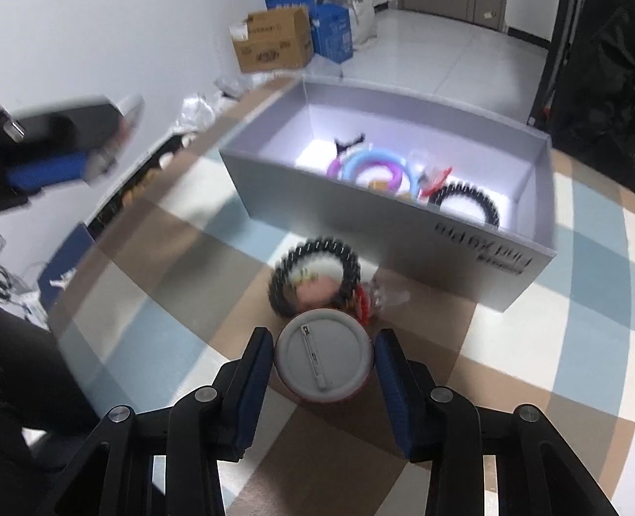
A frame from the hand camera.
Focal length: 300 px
Prompt: What's the as-the-crow-flies distance from the point at (522, 288) to the point at (350, 504) (centimeters)?
Response: 13.7 centimetres

Prompt: is the point at (288, 234) nearer to camera compared to the point at (439, 18)
Response: yes

Prompt: If you measured straight from the point at (301, 92) to the point at (138, 60) with a ruler, what would you get (centimeters)?
Response: 91.9 centimetres

Prompt: depth of the point at (138, 60) relative to the point at (284, 213), how much more
Measure in centimeters.
Response: 51.5 centimetres

